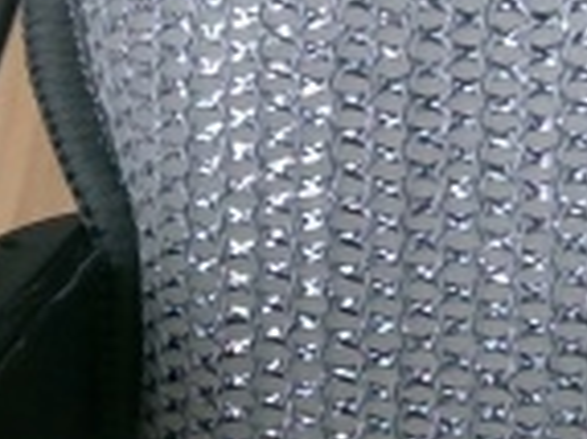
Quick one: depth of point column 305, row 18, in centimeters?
Somewhere near 8.2 cm.
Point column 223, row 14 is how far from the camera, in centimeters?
It's about 8.3 cm away.
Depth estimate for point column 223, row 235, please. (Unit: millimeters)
Close to 85 mm.
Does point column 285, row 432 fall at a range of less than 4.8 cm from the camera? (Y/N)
N
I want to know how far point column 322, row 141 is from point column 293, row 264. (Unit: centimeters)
My estimate is 1.2 cm.
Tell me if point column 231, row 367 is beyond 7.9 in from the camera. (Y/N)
N
